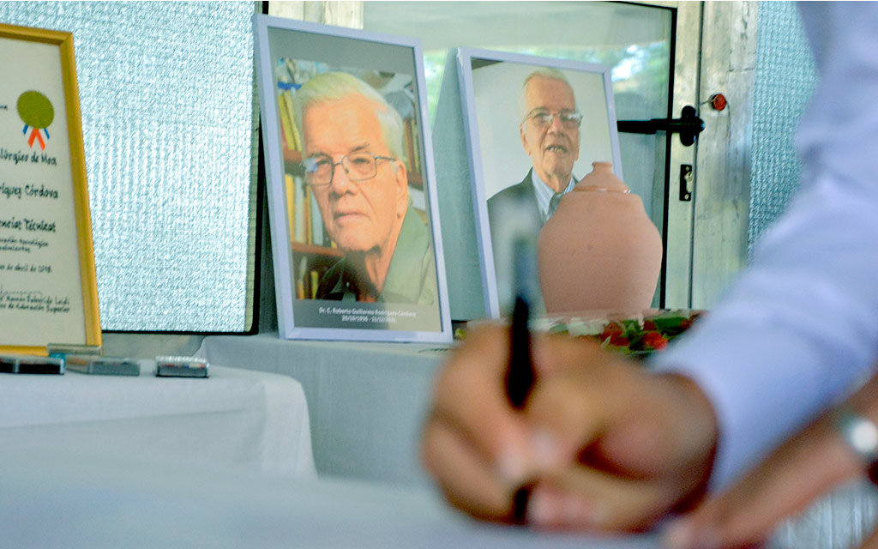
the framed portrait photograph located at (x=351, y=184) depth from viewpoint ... 1.95 metres
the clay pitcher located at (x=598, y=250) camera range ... 1.89 metres
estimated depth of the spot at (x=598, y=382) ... 0.82 metres
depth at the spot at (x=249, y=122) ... 2.07 metres
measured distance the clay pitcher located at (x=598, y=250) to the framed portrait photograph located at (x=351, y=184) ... 0.36 metres
